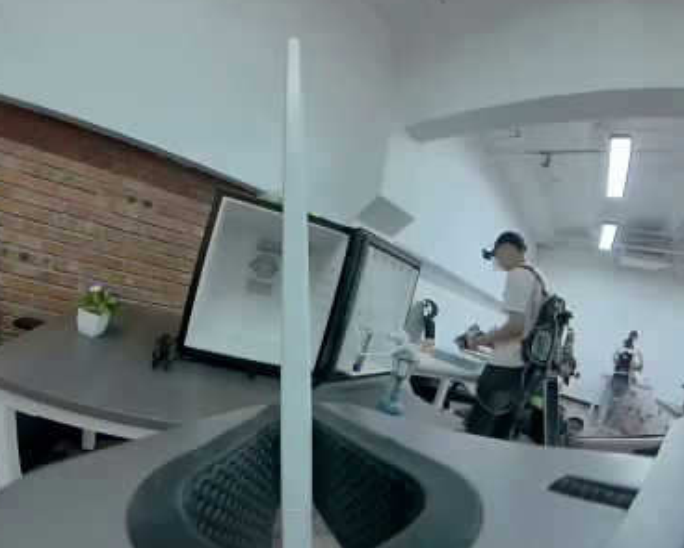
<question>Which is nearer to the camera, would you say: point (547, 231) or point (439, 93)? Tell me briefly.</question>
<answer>Point (439, 93) is closest.</answer>
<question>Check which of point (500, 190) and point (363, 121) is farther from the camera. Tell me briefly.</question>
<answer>Point (500, 190), I'd say.</answer>
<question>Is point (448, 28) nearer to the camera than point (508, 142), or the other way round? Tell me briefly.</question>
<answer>Closer: point (448, 28)</answer>
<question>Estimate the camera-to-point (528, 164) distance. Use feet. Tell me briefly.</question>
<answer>Approximately 9.7 feet.</answer>
